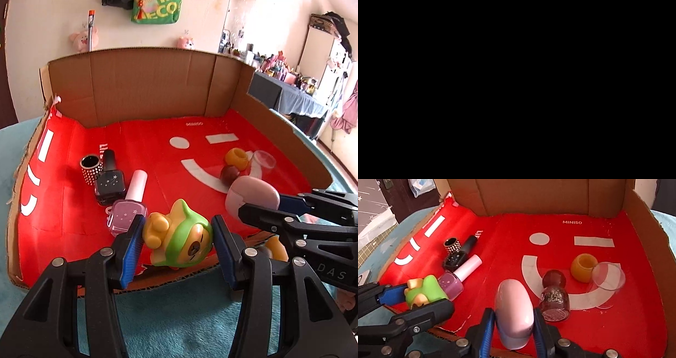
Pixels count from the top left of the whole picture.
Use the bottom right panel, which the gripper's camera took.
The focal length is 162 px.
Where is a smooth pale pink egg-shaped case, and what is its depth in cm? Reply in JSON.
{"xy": [514, 318], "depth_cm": 9.8}
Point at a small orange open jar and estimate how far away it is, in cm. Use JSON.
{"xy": [583, 268], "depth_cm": 17.2}
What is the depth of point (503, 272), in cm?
21.6
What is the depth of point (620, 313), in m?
0.142
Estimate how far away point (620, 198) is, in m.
0.216
